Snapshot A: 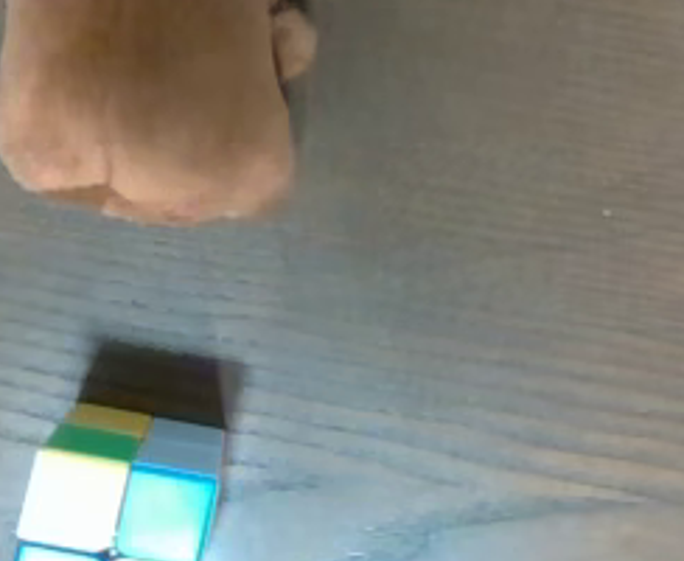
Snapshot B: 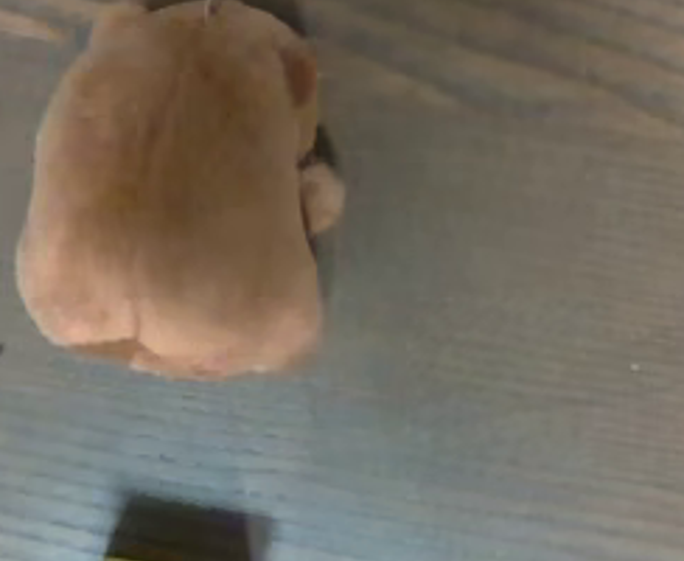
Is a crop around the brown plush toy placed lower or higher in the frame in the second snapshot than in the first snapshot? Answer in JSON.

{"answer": "lower"}

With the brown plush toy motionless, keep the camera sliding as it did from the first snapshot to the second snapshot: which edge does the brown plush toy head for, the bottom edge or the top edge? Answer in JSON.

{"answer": "the bottom edge"}

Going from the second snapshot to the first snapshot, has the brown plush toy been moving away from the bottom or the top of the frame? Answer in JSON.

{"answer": "the bottom"}

